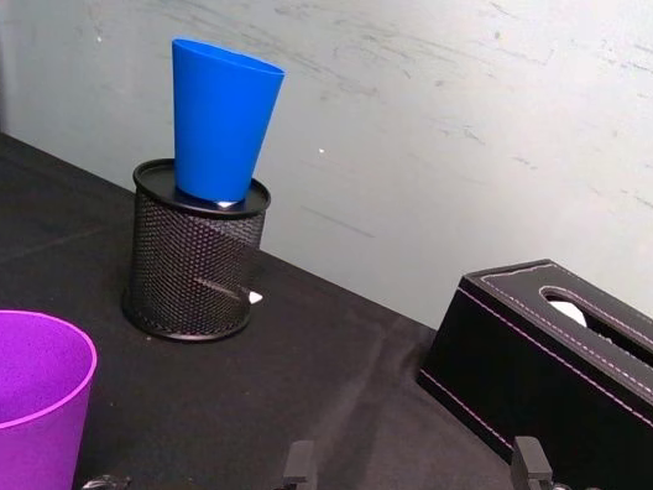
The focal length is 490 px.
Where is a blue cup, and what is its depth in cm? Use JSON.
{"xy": [226, 89], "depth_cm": 25.7}
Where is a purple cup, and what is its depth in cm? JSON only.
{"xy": [40, 359], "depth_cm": 19.1}
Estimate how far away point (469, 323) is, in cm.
32.1
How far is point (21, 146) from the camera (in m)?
0.499
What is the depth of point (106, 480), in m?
0.223
